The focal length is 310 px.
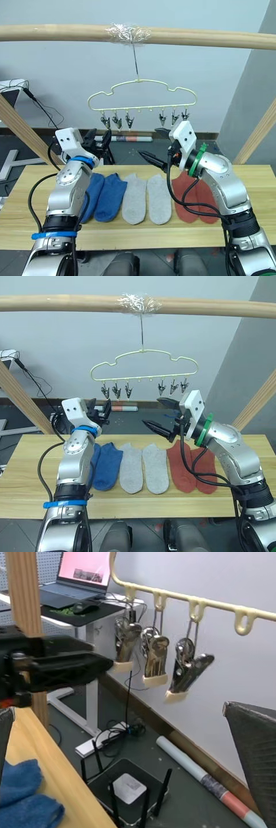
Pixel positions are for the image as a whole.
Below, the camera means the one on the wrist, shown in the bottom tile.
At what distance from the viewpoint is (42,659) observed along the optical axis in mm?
231

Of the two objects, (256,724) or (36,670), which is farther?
(36,670)

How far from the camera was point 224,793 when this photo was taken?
141.2cm

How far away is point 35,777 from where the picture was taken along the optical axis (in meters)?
0.391

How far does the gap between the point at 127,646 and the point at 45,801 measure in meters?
0.224

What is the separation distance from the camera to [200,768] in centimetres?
151.4

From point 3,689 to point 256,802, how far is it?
0.635 ft

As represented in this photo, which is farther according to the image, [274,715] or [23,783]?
[23,783]

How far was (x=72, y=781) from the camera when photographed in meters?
0.405

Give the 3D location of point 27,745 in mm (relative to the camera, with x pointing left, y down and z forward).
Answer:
(168, 85, 452)

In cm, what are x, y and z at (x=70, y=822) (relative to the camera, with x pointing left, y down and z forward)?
(7.8, 15.3, 35.1)

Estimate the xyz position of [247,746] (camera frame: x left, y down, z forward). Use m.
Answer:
(-0.033, 0.017, 0.099)

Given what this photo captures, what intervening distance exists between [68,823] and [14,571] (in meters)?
0.353

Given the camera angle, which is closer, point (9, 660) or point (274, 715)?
point (274, 715)

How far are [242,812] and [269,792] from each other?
140.3cm

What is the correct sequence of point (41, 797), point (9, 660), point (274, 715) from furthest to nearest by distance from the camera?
point (41, 797) → point (9, 660) → point (274, 715)

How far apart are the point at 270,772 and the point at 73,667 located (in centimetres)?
18.3

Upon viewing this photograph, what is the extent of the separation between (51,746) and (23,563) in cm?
28.2

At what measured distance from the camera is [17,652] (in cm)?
22.6

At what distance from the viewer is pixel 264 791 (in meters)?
0.089

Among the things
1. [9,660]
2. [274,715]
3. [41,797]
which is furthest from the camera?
[41,797]

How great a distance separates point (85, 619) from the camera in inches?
43.30

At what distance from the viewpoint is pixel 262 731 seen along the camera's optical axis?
0.090 metres
